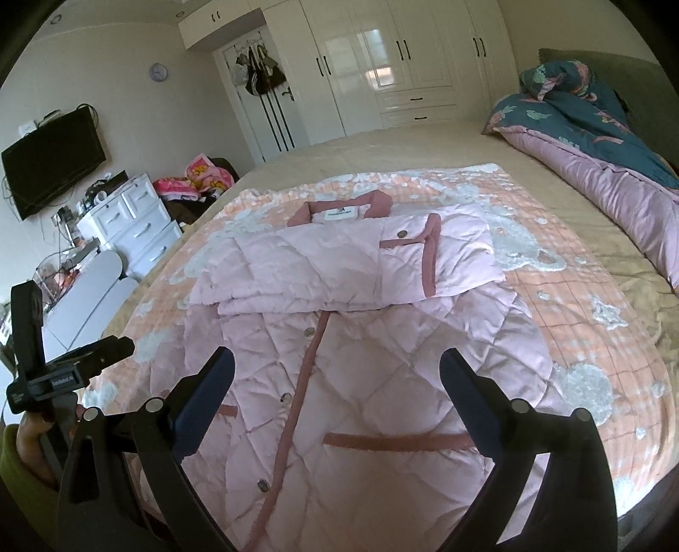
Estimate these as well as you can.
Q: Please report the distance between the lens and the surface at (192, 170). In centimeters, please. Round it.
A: 200
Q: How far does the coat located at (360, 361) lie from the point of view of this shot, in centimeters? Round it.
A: 27
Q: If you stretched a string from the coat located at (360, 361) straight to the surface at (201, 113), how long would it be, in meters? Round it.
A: 3.13
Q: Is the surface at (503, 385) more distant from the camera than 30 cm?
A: no
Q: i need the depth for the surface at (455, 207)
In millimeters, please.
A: 408
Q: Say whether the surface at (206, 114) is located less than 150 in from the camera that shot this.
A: yes
